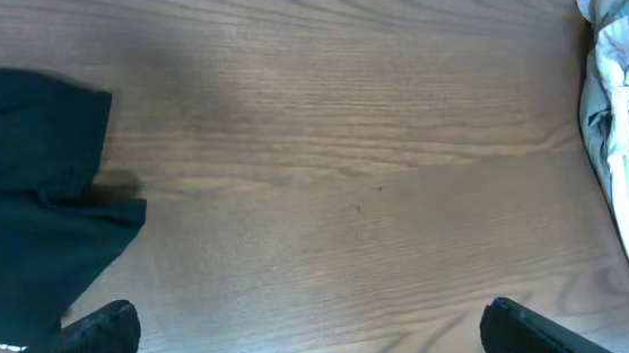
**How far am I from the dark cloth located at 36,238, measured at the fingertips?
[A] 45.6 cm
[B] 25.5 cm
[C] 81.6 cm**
[B] 25.5 cm

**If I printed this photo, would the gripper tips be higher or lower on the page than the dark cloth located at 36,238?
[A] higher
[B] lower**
[B] lower

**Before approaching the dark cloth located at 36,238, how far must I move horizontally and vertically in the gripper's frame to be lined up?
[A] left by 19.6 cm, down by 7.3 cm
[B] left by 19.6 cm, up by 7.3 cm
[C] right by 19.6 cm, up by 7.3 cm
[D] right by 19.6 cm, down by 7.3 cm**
[A] left by 19.6 cm, down by 7.3 cm

